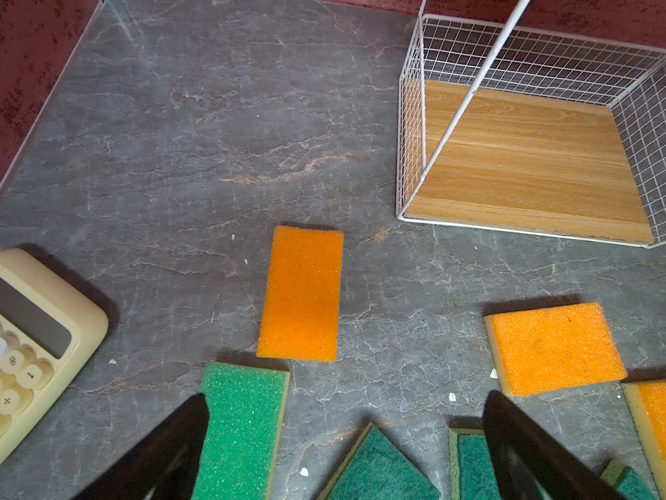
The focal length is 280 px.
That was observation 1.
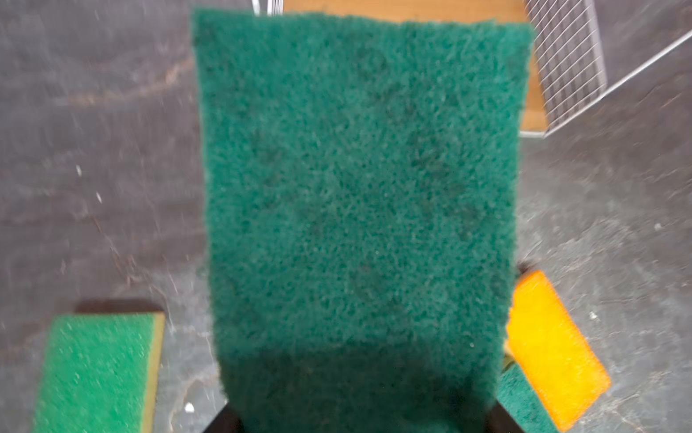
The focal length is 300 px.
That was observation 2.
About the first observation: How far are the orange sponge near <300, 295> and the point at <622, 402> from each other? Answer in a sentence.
The distance from the orange sponge near <300, 295> to the point at <622, 402> is 0.328 m.
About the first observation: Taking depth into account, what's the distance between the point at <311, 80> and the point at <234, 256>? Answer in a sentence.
The straight-line distance between the point at <311, 80> and the point at <234, 256> is 0.241 m.
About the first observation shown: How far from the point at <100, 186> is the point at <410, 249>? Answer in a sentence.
The vector from the point at <410, 249> to the point at <100, 186> has a length of 0.340 m.
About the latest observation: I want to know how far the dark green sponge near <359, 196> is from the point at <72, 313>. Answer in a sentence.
As the crow flies, the dark green sponge near <359, 196> to the point at <72, 313> is 0.299 m.
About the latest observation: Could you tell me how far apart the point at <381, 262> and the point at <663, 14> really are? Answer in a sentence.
The vector from the point at <381, 262> to the point at <663, 14> has a length of 0.622 m.
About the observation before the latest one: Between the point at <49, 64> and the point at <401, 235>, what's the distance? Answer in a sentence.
The point at <401, 235> lies at a distance from the point at <49, 64> of about 0.525 m.
